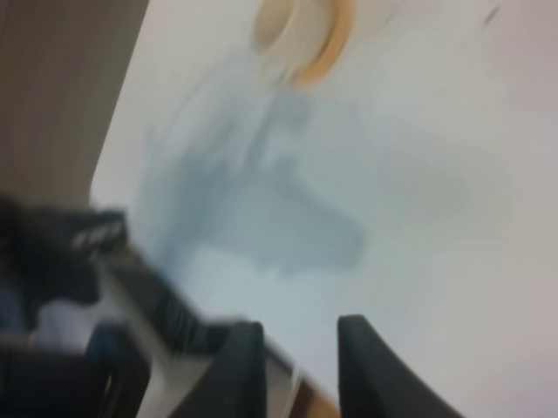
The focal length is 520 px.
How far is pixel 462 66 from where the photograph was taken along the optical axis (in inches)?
12.25

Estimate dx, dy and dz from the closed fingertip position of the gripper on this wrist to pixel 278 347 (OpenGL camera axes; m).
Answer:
(-0.004, -0.070, -0.273)

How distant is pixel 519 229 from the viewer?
266 millimetres

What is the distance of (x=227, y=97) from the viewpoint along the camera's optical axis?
529 millimetres

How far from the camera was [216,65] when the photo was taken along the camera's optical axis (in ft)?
1.835

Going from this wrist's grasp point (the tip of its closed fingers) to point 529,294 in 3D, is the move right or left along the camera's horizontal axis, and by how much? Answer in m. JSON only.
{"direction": "right", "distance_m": 0.117}

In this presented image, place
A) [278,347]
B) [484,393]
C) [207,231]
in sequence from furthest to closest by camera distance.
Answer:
[207,231] → [278,347] → [484,393]

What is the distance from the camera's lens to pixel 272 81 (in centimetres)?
46.8

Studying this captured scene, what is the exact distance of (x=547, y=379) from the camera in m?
0.095

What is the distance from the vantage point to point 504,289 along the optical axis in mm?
266

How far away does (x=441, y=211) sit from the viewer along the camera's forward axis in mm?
304

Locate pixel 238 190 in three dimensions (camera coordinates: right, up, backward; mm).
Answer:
(-35, 20, -479)

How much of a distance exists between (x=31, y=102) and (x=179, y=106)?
6.299ft

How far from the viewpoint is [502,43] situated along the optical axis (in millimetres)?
293

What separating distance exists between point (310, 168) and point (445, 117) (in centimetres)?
11.9

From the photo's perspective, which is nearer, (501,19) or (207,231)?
(501,19)

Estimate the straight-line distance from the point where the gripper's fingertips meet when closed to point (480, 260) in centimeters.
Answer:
19.0

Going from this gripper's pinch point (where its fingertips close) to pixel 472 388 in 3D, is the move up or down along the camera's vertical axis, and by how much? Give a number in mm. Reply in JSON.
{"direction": "down", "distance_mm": 59}

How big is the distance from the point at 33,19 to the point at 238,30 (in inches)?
79.41

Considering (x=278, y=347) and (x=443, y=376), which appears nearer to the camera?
(x=443, y=376)

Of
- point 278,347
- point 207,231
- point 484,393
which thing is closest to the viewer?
point 484,393

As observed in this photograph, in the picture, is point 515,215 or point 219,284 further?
point 219,284

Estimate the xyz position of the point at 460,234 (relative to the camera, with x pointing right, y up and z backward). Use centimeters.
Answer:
(10.1, -1.2, -29.1)

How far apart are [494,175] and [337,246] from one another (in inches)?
4.69

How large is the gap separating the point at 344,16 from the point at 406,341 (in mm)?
248

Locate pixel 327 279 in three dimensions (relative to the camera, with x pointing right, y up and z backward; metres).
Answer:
(0.035, -0.047, -0.367)

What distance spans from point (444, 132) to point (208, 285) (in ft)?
0.863
